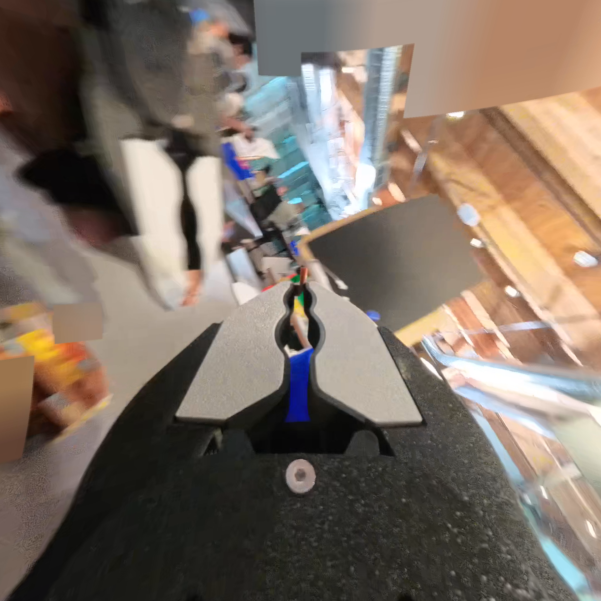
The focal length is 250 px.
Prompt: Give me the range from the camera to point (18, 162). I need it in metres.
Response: 0.183 metres

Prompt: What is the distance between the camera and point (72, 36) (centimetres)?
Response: 9.4 centimetres

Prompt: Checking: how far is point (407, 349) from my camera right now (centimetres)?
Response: 8.6 centimetres

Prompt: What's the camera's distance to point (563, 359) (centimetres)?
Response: 350.8 centimetres

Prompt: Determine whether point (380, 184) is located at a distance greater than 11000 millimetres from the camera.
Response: No

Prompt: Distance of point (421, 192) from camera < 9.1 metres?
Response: Yes

